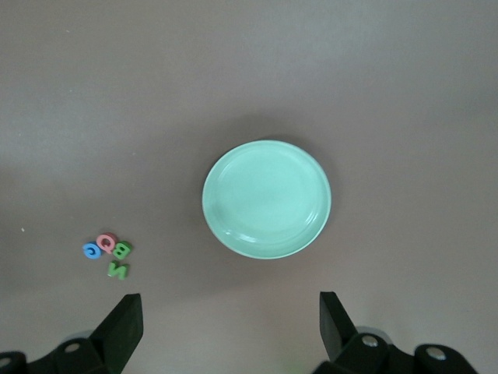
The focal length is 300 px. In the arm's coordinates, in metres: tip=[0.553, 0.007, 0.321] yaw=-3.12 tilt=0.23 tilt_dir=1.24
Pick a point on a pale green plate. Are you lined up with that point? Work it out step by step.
Pale green plate: at (267, 196)
Spot straight below the gripper: (258, 158)
Error right in the image ≈ 0.015 m
Error up in the image ≈ -0.062 m
Image right, in the arm's axes = (cos(yaw), sin(yaw)) = (cos(-3.12), sin(-3.12)) = (-1.000, -0.022)
Image up, in the arm's axes = (-sin(yaw), cos(yaw)) = (0.022, -1.000)
Move = error right × image right + error up × image up = 0.015 × (-1.000, -0.022) + (-0.062) × (0.022, -1.000) = (-0.016, 0.062) m
Goal = tip + move = (0.553, 0.007) + (-0.016, 0.062) = (0.537, 0.069) m
Distance to move = √((-0.016)² + 0.062²) = 0.064 m
Lined up (within 0.02 m)? 0.064 ≥ 0.02, so no
